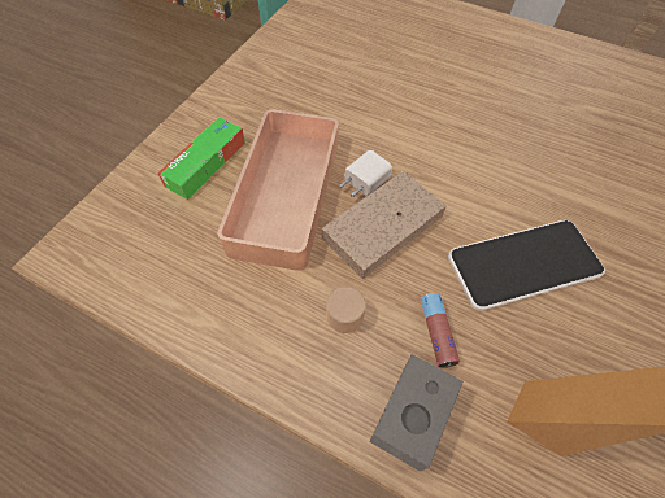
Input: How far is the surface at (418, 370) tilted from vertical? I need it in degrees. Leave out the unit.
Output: 90
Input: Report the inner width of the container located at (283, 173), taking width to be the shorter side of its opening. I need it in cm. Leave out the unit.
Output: 8.5
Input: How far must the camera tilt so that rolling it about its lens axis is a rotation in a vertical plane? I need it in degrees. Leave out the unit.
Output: 59
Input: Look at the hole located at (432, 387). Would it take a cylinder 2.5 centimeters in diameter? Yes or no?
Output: no
